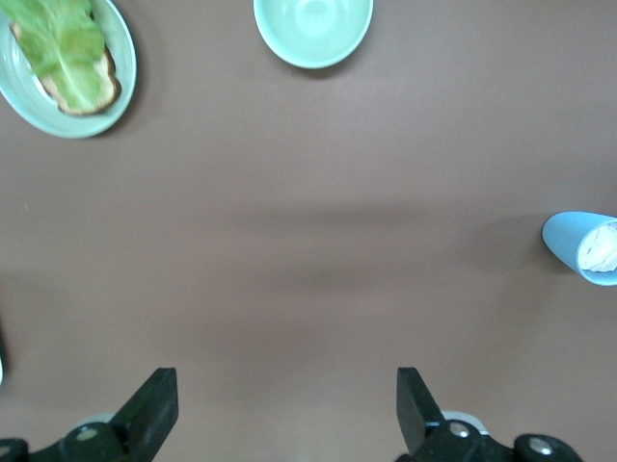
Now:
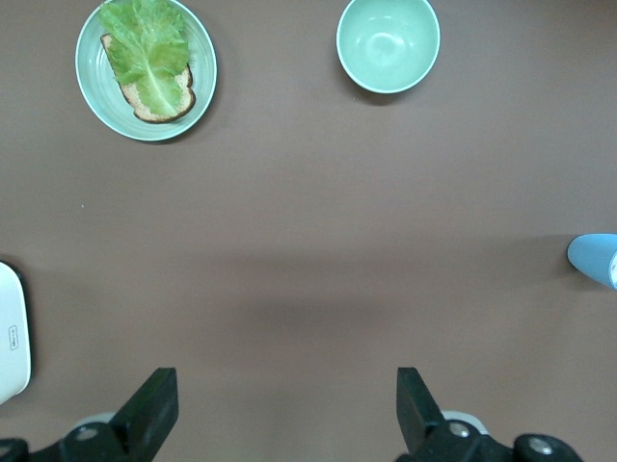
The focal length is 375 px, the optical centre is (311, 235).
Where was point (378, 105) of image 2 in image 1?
[318, 79]
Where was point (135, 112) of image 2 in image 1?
[59, 106]
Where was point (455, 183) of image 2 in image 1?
[411, 162]
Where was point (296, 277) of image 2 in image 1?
[247, 271]
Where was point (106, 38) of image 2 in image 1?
[16, 28]
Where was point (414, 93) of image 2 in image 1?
[356, 62]
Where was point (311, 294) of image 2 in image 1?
[264, 287]
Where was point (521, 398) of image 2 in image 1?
[495, 388]
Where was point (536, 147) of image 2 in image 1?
[503, 115]
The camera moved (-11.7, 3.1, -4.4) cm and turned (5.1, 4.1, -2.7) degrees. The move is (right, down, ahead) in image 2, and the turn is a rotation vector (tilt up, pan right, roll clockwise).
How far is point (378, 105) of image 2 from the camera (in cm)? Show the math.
In image 1: (318, 79)
Lens distortion: small
Corrected for the turn = (318, 79) rotated by (-5.1, -4.1, 2.7) degrees = (298, 117)
Disparity in x = 298 − 378 = -80 px
Pixels from centre = 298 − 311 = -13 px
Depth = (focal length × move right − pixels from centre × move ahead) / disparity = (375 × (-11.7) − (-13) × (-4.4)) / (-80) = (-4387.5 − 57.2) / (-80) = -4444.7 / (-80) = 55.6 cm
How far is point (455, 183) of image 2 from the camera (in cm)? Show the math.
In image 1: (411, 162)
Lens distortion: small
Corrected for the turn = (411, 162) rotated by (-5.1, -4.1, 2.7) degrees = (384, 201)
Disparity in x = 384 − 455 = -71 px
Pixels from centre = 384 − 311 = 73 px
Depth = (focal length × move right − pixels from centre × move ahead) / disparity = (375 × (-11.7) − 73 × (-4.4)) / (-71) = (-4387.5 − (-321.2)) / (-71) = -4066.3 / (-71) = 57.3 cm
